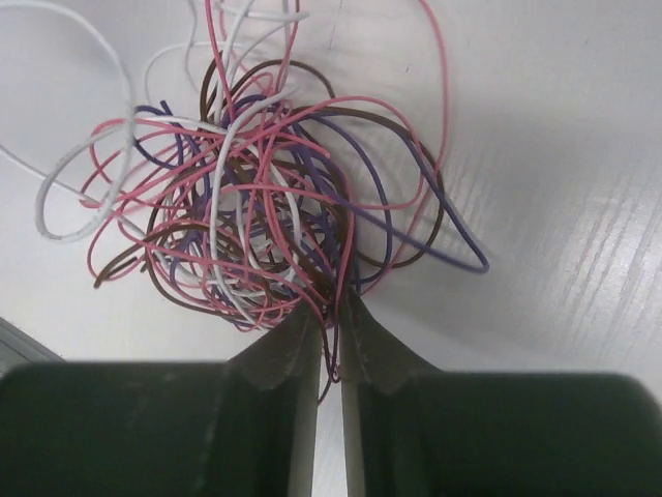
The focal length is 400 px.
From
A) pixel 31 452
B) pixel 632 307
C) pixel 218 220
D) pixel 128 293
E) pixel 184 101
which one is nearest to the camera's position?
pixel 31 452

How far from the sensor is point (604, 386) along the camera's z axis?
3.3 cm

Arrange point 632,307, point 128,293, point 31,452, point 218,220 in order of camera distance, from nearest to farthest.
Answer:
1. point 31,452
2. point 632,307
3. point 218,220
4. point 128,293

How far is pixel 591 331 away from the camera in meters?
0.13

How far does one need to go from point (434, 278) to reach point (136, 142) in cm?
15.4

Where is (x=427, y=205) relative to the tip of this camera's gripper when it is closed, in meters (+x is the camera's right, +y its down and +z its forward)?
(0.034, -0.033, 0.000)

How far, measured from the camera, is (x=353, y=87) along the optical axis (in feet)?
0.52

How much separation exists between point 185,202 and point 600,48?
157mm

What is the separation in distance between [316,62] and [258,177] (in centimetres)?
5.5

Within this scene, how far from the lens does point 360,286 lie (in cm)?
16.1

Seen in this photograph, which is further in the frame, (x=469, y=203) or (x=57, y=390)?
(x=469, y=203)

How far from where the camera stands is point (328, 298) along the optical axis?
0.485ft

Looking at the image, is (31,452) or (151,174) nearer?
(31,452)

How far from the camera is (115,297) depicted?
0.22m

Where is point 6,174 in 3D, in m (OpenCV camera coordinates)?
(-0.207, -0.044, 0.250)

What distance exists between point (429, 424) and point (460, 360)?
0.13 meters

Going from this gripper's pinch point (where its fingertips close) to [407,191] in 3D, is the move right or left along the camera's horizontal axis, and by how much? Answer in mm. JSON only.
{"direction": "right", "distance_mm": 27}

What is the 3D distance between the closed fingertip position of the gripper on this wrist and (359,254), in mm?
20

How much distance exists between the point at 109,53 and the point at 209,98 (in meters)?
0.07

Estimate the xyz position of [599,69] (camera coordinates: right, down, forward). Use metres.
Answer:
(0.081, -0.054, 0.126)

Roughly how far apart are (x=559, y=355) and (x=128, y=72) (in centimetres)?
23.0

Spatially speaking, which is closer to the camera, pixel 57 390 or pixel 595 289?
pixel 57 390

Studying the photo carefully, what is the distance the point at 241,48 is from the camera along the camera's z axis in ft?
0.57

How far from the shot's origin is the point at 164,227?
0.17 metres

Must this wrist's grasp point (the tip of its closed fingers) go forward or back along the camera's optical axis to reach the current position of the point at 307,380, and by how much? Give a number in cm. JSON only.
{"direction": "back", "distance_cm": 7.0}

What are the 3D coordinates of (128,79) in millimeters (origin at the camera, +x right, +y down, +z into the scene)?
(-106, -84, 204)

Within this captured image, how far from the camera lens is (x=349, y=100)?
0.520 feet
